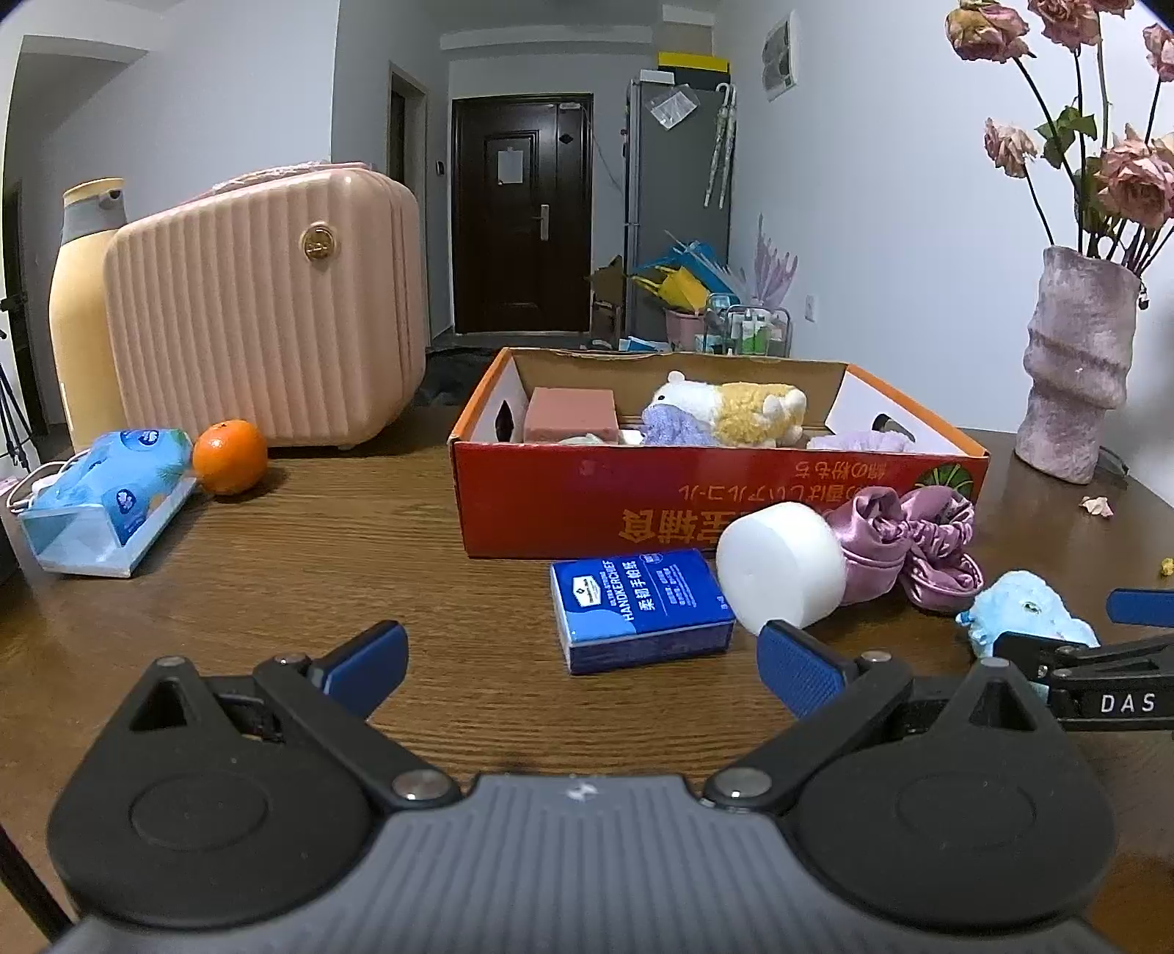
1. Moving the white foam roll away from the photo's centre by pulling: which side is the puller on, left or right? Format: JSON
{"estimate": "right"}
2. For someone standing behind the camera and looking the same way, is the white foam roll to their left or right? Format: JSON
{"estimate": "right"}
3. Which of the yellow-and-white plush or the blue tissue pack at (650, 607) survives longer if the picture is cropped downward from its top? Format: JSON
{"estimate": "the blue tissue pack"}
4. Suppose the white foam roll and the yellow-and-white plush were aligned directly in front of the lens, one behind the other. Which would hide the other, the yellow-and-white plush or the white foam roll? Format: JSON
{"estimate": "the white foam roll"}
